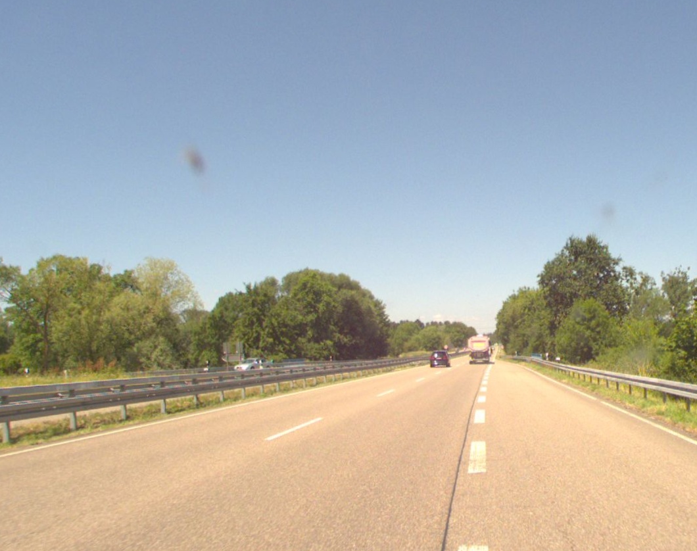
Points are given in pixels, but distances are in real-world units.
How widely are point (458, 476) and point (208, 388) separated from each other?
14.9m

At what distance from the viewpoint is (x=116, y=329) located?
57.3m

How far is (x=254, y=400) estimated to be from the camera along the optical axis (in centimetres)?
2215

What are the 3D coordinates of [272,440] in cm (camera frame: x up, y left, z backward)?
(-296, 130, -1166)

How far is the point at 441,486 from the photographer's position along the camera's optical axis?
6921 mm

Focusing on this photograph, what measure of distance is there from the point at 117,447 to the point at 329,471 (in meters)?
4.93

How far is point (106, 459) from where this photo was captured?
1016 cm

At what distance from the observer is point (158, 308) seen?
5774cm

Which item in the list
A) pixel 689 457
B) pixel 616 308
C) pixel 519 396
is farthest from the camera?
pixel 616 308

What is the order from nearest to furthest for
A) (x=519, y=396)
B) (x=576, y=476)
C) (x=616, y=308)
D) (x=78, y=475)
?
(x=576, y=476)
(x=78, y=475)
(x=519, y=396)
(x=616, y=308)

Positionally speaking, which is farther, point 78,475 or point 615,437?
point 615,437

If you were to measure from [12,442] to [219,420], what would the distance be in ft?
13.8

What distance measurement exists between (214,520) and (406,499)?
1.88m

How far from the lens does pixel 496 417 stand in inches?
564

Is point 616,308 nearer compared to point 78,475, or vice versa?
point 78,475

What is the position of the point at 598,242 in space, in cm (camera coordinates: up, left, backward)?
(304, -2301, -5614)

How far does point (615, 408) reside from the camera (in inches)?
608

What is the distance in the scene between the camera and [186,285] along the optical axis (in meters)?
62.8

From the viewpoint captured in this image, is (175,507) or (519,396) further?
(519,396)

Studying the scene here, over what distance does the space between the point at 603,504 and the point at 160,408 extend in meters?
16.1

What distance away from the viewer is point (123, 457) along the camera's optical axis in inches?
401

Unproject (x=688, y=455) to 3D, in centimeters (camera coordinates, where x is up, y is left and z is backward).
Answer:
(-252, -486, -826)

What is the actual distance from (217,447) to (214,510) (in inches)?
187
